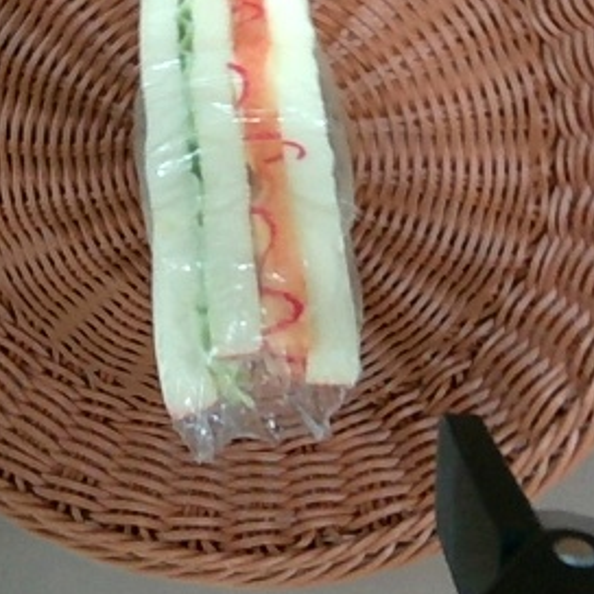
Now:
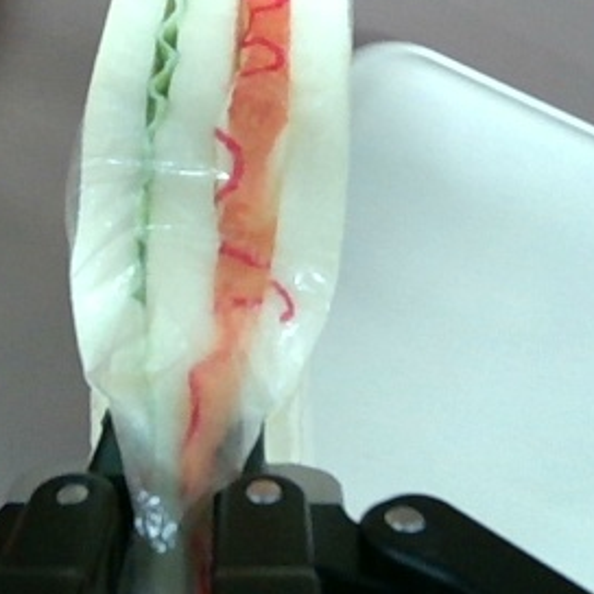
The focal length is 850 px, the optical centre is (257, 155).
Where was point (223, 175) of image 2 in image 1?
moved
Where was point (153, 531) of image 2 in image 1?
moved
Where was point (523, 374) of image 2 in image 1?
out of view
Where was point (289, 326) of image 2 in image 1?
moved
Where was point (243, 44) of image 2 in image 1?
moved
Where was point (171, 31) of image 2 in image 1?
moved
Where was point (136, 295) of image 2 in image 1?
moved
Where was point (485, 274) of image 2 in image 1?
out of view
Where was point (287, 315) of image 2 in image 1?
moved
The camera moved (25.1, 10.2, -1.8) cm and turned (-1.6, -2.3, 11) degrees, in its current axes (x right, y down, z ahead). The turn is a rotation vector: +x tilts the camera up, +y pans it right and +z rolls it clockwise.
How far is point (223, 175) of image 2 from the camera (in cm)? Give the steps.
Same point in image 1: it moved, so can't triangulate
Estimated depth ~ 14.7 cm
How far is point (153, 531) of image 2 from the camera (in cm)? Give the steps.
Same point in image 1: it moved, so can't triangulate
Estimated depth ~ 12.5 cm
